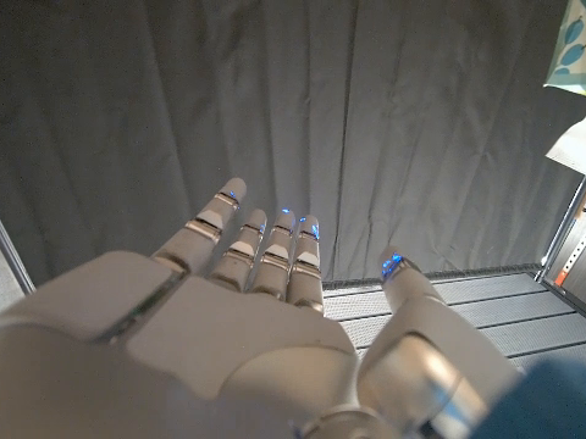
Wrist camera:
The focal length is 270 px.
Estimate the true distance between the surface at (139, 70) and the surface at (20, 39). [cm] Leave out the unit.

18.1

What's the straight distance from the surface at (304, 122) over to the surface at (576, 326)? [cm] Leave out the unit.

198.1

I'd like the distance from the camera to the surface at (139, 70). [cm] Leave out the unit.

53.7

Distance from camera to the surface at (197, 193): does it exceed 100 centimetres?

No

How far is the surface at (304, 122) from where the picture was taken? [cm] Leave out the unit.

61.3

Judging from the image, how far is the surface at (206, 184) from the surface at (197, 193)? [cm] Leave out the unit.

3.0

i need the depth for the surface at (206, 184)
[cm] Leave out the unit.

64.1

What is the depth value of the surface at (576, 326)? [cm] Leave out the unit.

146.6

